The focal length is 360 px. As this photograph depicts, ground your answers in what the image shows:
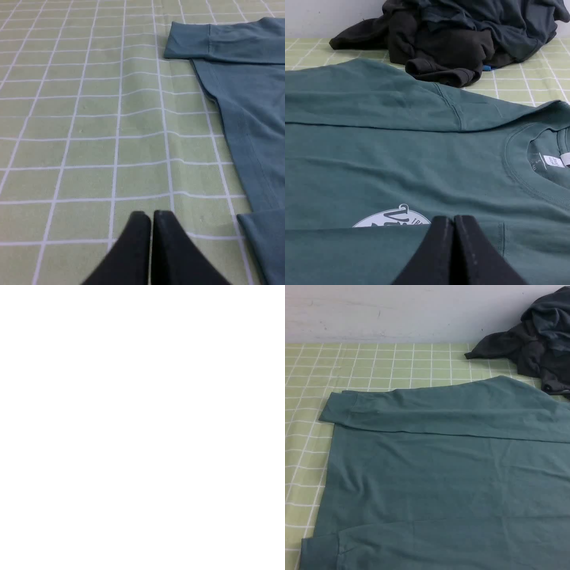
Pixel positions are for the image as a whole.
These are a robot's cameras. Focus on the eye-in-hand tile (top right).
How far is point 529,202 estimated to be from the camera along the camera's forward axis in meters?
0.313

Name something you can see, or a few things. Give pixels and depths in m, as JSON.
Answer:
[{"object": "collar", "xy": [545, 196], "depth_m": 0.321}]

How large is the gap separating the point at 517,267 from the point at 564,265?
0.035m

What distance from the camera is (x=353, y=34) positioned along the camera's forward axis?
658mm

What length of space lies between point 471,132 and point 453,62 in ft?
0.559

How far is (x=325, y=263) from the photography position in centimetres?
27.4

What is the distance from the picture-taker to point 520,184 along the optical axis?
0.337 meters

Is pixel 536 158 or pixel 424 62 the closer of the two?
pixel 536 158

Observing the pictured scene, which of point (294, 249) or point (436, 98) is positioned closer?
point (294, 249)

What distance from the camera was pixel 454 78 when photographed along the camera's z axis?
51.9 cm

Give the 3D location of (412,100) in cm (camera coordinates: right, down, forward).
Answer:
(-1.9, -5.5, 47.1)

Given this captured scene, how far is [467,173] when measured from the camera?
0.355 m

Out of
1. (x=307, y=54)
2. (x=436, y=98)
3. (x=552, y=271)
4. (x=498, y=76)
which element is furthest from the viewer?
(x=307, y=54)

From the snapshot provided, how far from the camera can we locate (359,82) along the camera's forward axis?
1.664ft

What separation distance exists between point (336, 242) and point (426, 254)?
22.2 centimetres

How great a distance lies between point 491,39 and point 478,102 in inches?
5.41

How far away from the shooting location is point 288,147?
15.94 inches

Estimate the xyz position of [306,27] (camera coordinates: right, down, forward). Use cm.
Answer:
(-24.3, -23.1, 73.8)
